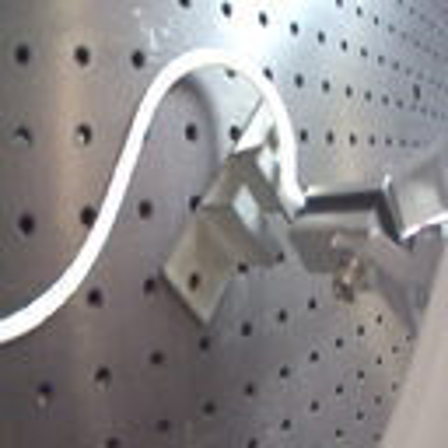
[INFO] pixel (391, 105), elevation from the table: 0.0 inches
